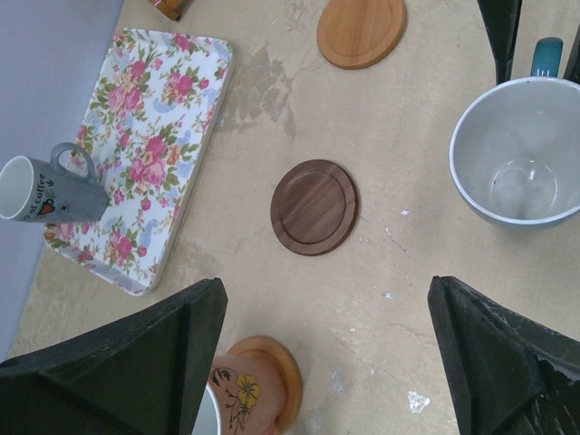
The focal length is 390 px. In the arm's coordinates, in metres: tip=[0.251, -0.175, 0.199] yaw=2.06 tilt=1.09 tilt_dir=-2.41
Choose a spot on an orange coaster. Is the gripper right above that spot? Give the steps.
Orange coaster: pixel (361, 27)
Spot straight below the gripper: (433, 296)
Error right in the image: about -0.055 m
Error up in the image: about 0.252 m
Image right, in the arm's axes = (cos(yaw), sin(yaw)) = (cos(2.06), sin(2.06)) = (-0.470, 0.883)
Image up, in the arm's axes = (-sin(yaw), cos(yaw)) = (-0.883, -0.470)
Move = error right * image right + error up * image up = -0.055 * (-0.470, 0.883) + 0.252 * (-0.883, -0.470) = (-0.197, -0.167) m
New position = tip + move = (0.251, -0.175) + (-0.197, -0.167) = (0.054, -0.342) m
Distance to move = sqrt((-0.197)^2 + (-0.167)^2) = 0.258 m
Lined up (within 0.02 m)? 0.258 >= 0.02, so no
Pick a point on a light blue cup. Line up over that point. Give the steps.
Light blue cup: pixel (534, 142)
Spot straight below the gripper: (433, 296)
Error right in the image: about 0.082 m
Error up in the image: about 0.103 m
Image right, in the arm's axes = (cos(yaw), sin(yaw)) = (cos(2.06), sin(2.06)) = (-0.470, 0.883)
Image up, in the arm's axes = (-sin(yaw), cos(yaw)) = (-0.883, -0.470)
Move = error right * image right + error up * image up = 0.082 * (-0.470, 0.883) + 0.103 * (-0.883, -0.470) = (-0.129, 0.024) m
New position = tip + move = (0.251, -0.175) + (-0.129, 0.024) = (0.122, -0.151) m
Distance to move = sqrt((-0.129)^2 + 0.024^2) = 0.131 m
Already lined up (within 0.02 m)? 0.131 >= 0.02, so no
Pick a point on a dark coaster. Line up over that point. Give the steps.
Dark coaster: pixel (315, 201)
Spot straight below the gripper: (433, 296)
Error right in the image: about -0.102 m
Error up in the image: about 0.086 m
Image right, in the arm's axes = (cos(yaw), sin(yaw)) = (cos(2.06), sin(2.06)) = (-0.470, 0.883)
Image up, in the arm's axes = (-sin(yaw), cos(yaw)) = (-0.883, -0.470)
Move = error right * image right + error up * image up = -0.102 * (-0.470, 0.883) + 0.086 * (-0.883, -0.470) = (-0.028, -0.130) m
New position = tip + move = (0.251, -0.175) + (-0.028, -0.130) = (0.223, -0.305) m
Distance to move = sqrt((-0.028)^2 + (-0.130)^2) = 0.133 m
Already lined up (within 0.02 m)? 0.133 >= 0.02, so no
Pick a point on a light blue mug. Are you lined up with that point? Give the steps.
Light blue mug: pixel (43, 194)
Spot straight below the gripper: (433, 296)
Error right in the image: about -0.378 m
Error up in the image: about 0.104 m
Image right, in the arm's axes = (cos(yaw), sin(yaw)) = (cos(2.06), sin(2.06)) = (-0.470, 0.883)
Image up, in the arm's axes = (-sin(yaw), cos(yaw)) = (-0.883, -0.470)
Move = error right * image right + error up * image up = -0.378 * (-0.470, 0.883) + 0.104 * (-0.883, -0.470) = (0.086, -0.383) m
New position = tip + move = (0.251, -0.175) + (0.086, -0.383) = (0.337, -0.558) m
Distance to move = sqrt(0.086^2 + (-0.383)^2) = 0.393 m
Lined up (within 0.02 m)? 0.393 >= 0.02, so no
